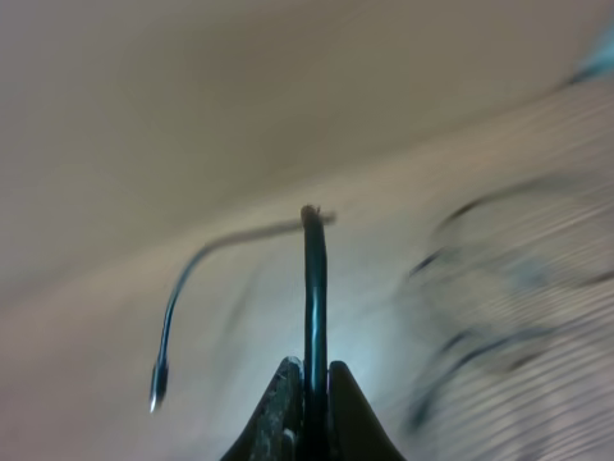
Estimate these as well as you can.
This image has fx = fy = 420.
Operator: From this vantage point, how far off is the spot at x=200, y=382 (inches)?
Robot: 17.2 in
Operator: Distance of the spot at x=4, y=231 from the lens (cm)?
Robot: 39.8 cm
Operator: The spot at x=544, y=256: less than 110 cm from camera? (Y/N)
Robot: Y
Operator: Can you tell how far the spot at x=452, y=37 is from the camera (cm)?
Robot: 39.1 cm
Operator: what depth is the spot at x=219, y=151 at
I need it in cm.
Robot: 41.3 cm
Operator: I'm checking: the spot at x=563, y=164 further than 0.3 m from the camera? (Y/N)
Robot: Y
